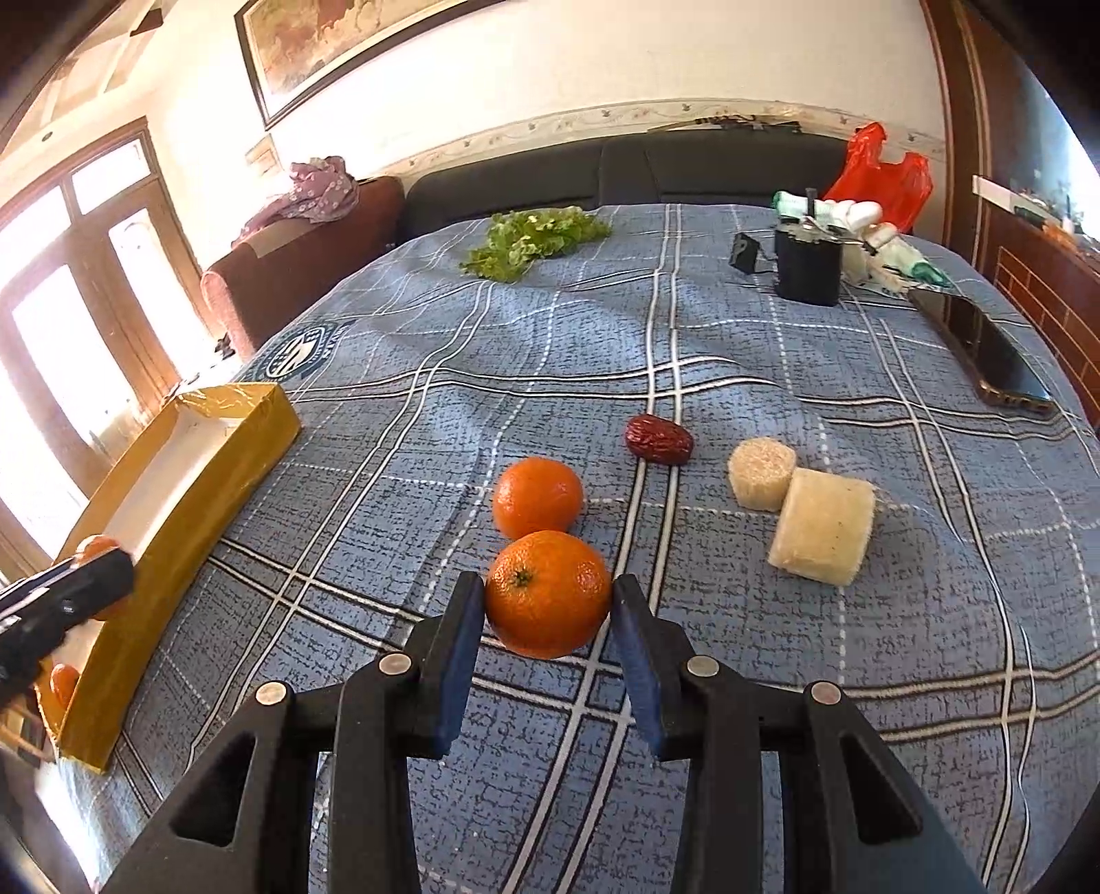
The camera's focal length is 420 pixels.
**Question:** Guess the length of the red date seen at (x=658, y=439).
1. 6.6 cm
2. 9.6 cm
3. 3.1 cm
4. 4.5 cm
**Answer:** 3. 3.1 cm

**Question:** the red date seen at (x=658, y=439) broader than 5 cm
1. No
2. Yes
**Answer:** 1. No

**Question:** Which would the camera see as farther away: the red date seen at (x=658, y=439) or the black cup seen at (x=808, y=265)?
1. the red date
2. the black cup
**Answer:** 2. the black cup

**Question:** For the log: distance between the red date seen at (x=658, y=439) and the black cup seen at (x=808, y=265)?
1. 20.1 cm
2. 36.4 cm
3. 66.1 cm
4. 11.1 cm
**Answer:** 1. 20.1 cm

